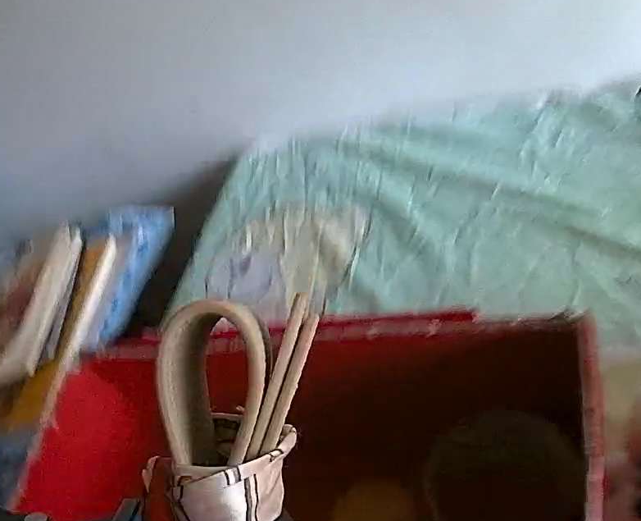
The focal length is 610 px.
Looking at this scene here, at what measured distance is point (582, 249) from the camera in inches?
17.06

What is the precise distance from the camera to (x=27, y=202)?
819mm

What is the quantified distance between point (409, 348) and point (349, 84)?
41.2 centimetres

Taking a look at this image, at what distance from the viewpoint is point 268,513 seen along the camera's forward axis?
0.386ft

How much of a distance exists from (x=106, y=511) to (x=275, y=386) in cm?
28.2

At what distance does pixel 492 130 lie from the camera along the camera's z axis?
1.861 feet

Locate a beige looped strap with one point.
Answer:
(196, 375)

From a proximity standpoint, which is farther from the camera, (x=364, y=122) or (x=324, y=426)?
(x=364, y=122)

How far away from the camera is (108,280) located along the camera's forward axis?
0.626 meters

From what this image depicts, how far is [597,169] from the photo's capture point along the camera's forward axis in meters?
0.484

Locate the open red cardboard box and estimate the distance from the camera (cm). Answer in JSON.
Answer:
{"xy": [368, 358], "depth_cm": 28.4}

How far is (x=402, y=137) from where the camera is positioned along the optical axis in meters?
0.607

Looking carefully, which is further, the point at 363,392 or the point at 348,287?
the point at 348,287

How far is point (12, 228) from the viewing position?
33.77 inches

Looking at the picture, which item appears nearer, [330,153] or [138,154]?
[330,153]

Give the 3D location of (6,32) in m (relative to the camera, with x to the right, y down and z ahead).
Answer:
(-0.349, -0.283, 0.616)

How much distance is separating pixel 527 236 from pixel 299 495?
0.858ft

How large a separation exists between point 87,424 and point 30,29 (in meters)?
0.497

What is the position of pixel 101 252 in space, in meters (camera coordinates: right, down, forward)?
(-0.246, -0.013, 0.662)

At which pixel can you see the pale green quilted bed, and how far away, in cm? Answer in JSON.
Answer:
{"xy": [491, 227], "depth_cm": 48.1}
